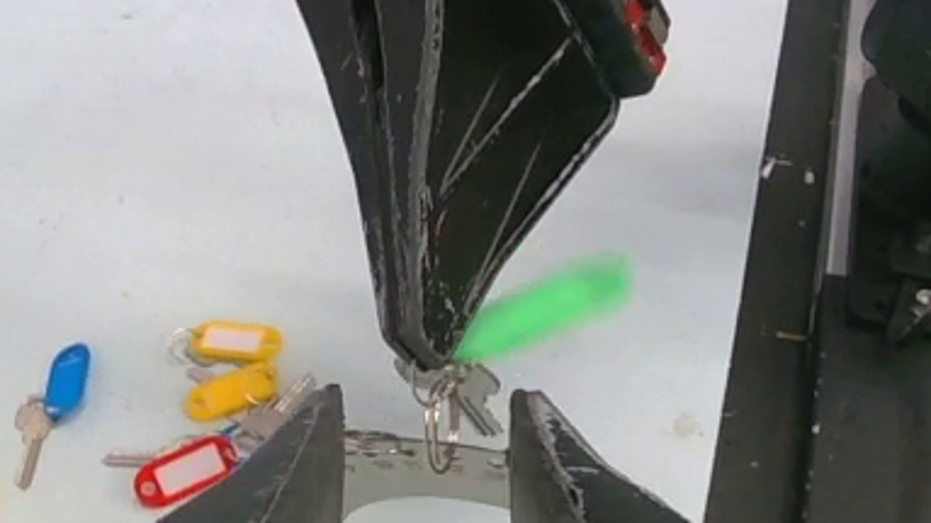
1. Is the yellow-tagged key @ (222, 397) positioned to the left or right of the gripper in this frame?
Left.
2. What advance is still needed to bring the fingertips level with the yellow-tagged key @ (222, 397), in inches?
Around 7.1 in.
